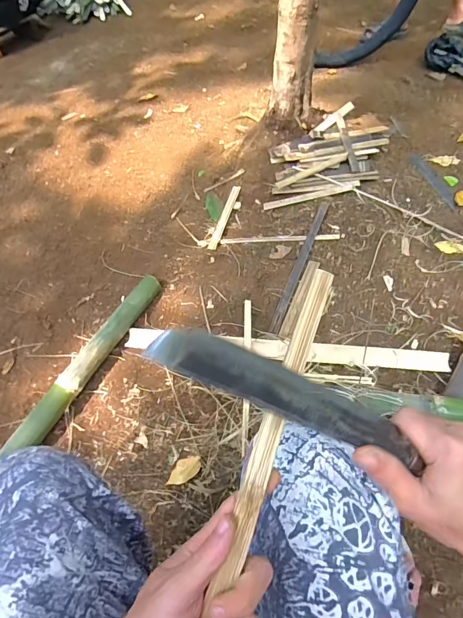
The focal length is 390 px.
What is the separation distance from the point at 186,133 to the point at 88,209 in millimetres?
488

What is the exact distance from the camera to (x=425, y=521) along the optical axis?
277mm

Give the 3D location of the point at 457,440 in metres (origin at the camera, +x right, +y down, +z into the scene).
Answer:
(0.164, 0.095, 0.281)

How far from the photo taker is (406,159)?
4.114ft

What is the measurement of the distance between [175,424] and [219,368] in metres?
0.63

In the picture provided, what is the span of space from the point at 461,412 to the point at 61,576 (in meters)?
0.71

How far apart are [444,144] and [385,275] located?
663 mm

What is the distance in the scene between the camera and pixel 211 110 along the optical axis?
1.56 meters

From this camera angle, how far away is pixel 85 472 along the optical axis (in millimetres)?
388

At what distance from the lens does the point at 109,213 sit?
1.26m

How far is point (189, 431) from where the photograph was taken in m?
0.83

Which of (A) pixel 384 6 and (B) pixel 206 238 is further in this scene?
(A) pixel 384 6

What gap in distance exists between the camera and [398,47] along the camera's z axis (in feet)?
6.11

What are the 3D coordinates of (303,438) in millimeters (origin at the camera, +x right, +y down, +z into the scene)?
(67, 122, 364)

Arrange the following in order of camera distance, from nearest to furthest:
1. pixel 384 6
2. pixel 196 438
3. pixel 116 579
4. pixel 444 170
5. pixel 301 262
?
pixel 116 579
pixel 196 438
pixel 301 262
pixel 444 170
pixel 384 6

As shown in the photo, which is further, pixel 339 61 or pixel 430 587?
pixel 339 61

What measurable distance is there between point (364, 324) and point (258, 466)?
71.4 centimetres

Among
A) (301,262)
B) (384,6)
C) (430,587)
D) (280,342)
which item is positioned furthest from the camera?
(384,6)

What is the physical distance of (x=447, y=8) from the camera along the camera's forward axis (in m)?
2.13

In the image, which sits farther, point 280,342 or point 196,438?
point 280,342

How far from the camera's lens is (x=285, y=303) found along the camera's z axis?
975 millimetres

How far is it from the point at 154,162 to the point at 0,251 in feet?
1.93

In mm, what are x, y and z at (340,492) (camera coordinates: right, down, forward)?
(95, 161, 339)
